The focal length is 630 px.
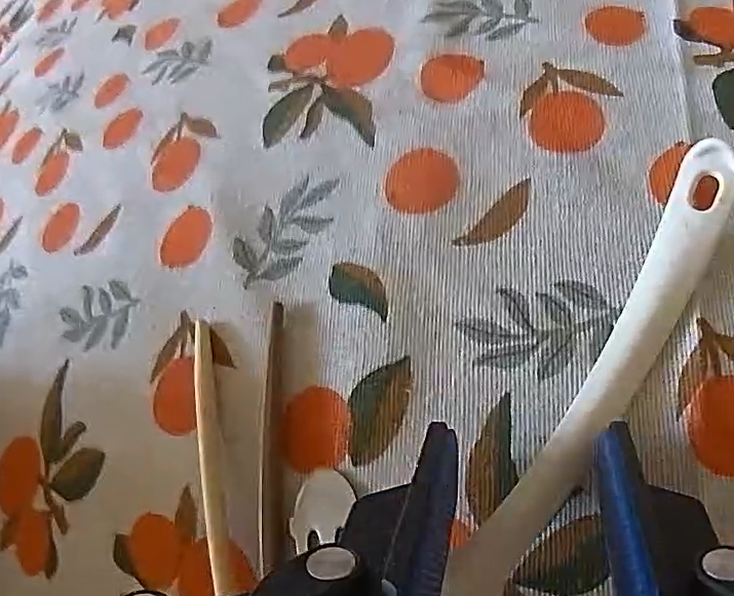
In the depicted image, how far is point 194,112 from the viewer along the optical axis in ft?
0.719

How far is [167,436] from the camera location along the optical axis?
0.540ft

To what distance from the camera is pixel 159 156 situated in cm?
21.6

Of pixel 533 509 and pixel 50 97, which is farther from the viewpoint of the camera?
pixel 50 97

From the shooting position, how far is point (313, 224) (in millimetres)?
176

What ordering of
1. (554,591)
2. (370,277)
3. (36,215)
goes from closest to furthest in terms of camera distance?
(554,591)
(370,277)
(36,215)

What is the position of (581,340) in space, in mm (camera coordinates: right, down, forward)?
(47, 9, 134)

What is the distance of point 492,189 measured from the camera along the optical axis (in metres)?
0.159

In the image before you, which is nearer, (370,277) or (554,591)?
(554,591)

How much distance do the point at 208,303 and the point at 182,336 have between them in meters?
0.012

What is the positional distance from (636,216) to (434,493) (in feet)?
0.279

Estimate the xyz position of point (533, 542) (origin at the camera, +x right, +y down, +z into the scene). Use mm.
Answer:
(32, 51, 120)

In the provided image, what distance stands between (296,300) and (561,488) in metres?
0.083

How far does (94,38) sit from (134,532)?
0.795 ft

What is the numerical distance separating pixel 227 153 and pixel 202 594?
0.133 metres

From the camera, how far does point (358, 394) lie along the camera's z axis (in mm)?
149

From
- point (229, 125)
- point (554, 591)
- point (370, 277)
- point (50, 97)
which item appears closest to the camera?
point (554, 591)

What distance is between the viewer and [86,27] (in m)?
0.297

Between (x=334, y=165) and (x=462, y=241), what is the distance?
49 millimetres

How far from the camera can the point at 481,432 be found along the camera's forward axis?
0.440ft

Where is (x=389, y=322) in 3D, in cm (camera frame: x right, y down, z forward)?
(0.5, 0.6, 15.3)

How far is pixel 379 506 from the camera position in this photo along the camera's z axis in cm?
9.8

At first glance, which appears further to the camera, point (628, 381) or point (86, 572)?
point (86, 572)
